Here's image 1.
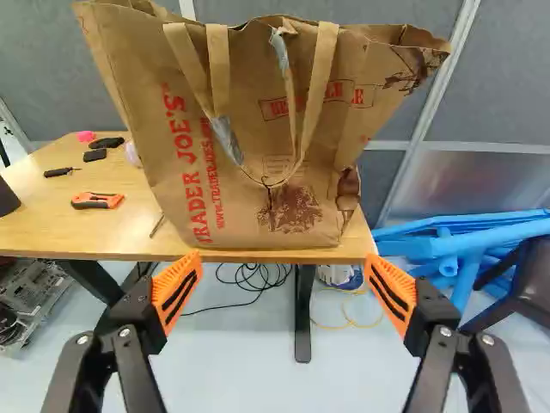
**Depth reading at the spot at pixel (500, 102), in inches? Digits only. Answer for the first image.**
32.0

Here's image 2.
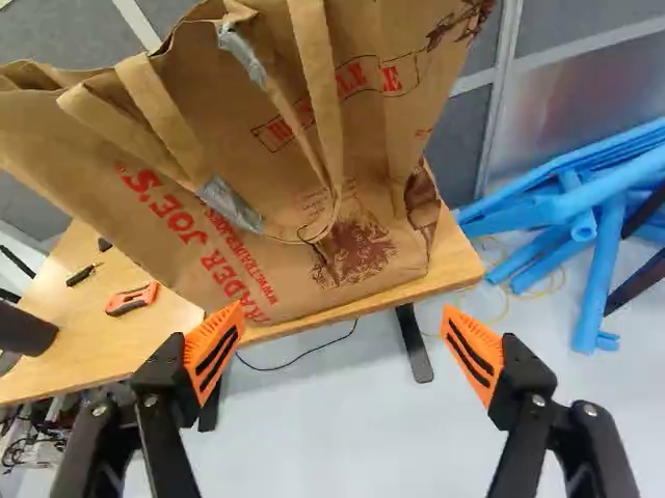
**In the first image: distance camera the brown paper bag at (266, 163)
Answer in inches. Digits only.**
12.6

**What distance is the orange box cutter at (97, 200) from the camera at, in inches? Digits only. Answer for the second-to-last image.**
18.1

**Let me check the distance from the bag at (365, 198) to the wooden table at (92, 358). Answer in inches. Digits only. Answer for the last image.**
21.7

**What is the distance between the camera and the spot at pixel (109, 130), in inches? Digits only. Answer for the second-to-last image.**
33.8

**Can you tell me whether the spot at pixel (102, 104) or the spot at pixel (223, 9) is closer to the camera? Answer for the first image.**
spot at pixel (223, 9)

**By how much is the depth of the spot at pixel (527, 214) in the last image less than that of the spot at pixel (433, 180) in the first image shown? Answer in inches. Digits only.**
11.9

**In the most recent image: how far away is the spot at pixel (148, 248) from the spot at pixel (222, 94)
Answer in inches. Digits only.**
6.8

